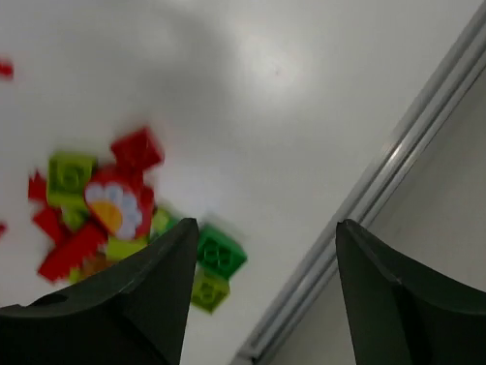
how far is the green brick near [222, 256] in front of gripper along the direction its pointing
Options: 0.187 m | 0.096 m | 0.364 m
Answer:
0.096 m
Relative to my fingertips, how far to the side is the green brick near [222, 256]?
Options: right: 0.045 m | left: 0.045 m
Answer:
left: 0.045 m
